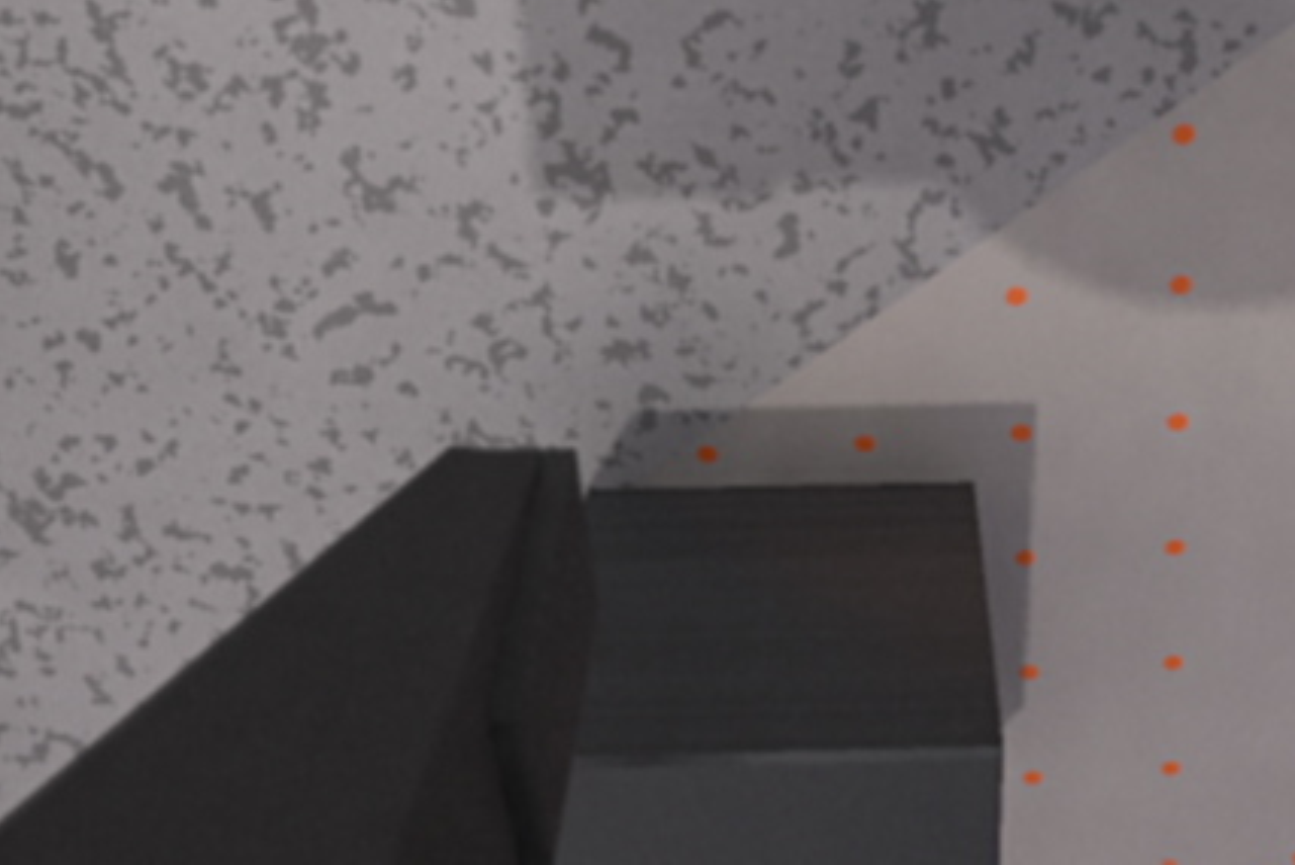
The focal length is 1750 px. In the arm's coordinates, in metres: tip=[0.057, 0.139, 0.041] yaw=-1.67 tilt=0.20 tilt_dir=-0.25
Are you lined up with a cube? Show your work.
Cube: at (787, 681)
Spot straight below the gripper: (1022, 154)
Gap right in the image ≈ -0.024 m
Gap up in the image ≈ -0.041 m
Image right, in the arm's axes = (cos(yaw), sin(yaw)) = (cos(-1.67), sin(-1.67)) = (-0.099, -0.995)
Image up, in the arm's axes = (-sin(yaw), cos(yaw)) = (0.995, -0.099)
Move = gap right × image right + gap up × image up = -0.024 × (-0.099, -0.995) + (-0.041) × (0.995, -0.099) = (-0.038, 0.028) m
Goal = tip + move = (0.057, 0.139) + (-0.038, 0.028) = (0.019, 0.167) m
Length of the move = √((-0.038)² + 0.028²) = 0.047 m
Lined up (within 0.02 m)? 0.047 ≥ 0.02, so no
